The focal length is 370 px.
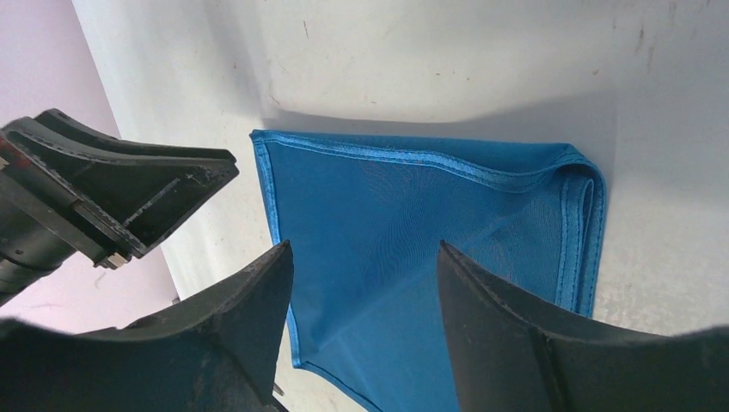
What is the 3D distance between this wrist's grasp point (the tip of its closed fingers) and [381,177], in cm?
7.5

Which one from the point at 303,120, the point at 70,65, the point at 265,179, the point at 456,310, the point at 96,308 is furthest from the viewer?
the point at 96,308

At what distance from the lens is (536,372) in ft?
0.204

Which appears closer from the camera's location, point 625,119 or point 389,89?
point 625,119

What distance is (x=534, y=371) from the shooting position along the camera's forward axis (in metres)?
0.063

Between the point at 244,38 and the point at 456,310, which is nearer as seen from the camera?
the point at 456,310

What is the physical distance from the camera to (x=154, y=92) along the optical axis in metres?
0.473

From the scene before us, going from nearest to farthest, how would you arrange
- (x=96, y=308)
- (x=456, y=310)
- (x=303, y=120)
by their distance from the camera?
(x=456, y=310) < (x=303, y=120) < (x=96, y=308)

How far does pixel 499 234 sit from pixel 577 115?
0.062 m

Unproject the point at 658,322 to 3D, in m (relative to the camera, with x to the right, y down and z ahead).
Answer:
(0.113, 0.045, 0.142)

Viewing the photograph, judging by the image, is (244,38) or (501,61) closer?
(501,61)

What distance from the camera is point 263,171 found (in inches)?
11.64

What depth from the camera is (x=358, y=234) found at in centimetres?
25.3

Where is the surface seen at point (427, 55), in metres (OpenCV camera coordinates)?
(0.028, -0.071, 0.175)

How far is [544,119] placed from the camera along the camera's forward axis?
14.7cm

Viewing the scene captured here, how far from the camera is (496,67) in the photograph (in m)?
0.154

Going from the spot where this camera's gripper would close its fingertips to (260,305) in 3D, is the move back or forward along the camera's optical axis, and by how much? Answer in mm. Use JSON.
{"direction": "back", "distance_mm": 49}

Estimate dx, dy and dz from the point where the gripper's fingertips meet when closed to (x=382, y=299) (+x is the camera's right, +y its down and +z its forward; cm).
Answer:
(1.2, 4.8, 10.9)

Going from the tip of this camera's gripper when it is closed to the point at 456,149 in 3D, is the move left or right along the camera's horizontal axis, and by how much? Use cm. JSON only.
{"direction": "right", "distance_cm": 4.4}

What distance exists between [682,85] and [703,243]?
0.176ft

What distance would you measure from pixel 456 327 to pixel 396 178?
106 mm

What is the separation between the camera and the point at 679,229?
0.127m

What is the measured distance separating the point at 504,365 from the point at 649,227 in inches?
3.81

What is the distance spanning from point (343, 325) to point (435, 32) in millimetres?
232

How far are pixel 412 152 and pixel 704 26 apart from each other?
0.376 ft

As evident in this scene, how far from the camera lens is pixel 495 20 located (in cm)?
14.7

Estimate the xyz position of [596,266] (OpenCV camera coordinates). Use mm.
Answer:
(94, 25, 151)
